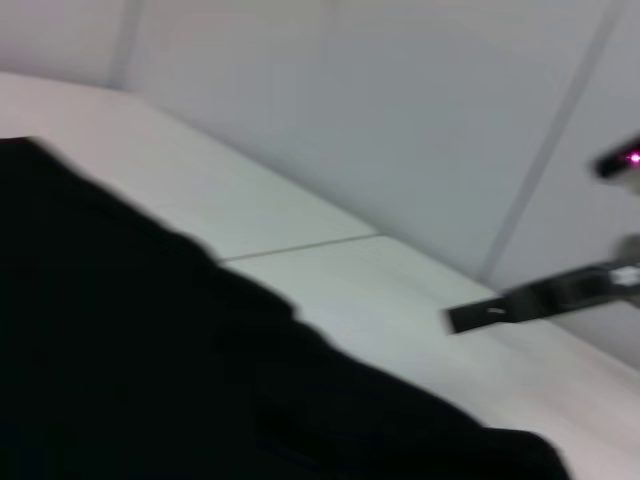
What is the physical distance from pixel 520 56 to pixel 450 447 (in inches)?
24.94

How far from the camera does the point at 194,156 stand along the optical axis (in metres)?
0.922

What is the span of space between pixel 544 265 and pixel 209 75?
65.7 centimetres

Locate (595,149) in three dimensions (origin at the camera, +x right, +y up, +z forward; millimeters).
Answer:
(386, 129, 841)

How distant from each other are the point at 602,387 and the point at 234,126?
72.2 centimetres

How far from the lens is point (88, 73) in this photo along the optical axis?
3.620 feet

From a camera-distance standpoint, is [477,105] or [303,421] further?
[477,105]

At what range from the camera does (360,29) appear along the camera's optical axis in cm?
96.7

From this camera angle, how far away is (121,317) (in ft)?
1.451

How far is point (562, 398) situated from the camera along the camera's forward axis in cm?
62.4

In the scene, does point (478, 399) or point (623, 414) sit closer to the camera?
point (478, 399)

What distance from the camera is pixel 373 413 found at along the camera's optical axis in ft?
1.422

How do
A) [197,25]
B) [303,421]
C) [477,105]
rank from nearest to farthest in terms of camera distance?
[303,421], [477,105], [197,25]

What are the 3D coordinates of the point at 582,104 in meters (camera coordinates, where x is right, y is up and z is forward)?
(0.368, 0.191, 0.841)

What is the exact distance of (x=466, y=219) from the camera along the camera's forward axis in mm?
935

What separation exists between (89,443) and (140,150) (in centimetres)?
58.8

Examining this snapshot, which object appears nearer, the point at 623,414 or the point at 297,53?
the point at 623,414

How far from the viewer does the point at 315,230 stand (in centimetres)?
82.8

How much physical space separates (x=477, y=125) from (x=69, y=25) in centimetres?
69.4

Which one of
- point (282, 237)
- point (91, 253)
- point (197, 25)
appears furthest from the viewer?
point (197, 25)

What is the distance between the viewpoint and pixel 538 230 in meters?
0.889

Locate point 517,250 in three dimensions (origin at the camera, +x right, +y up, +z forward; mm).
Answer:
(302, -10, 907)

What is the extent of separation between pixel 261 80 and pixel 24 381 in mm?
805
